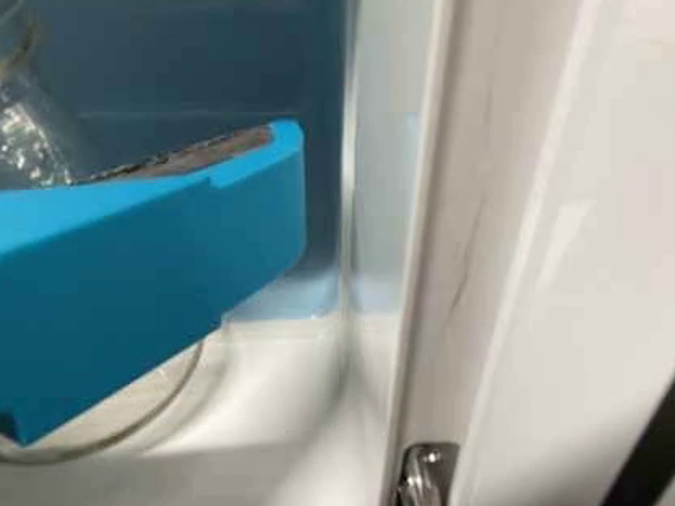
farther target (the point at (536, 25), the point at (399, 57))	the point at (399, 57)
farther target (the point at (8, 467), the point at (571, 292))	the point at (8, 467)
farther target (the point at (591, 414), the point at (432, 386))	the point at (432, 386)
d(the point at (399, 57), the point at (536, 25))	2.7 centimeters
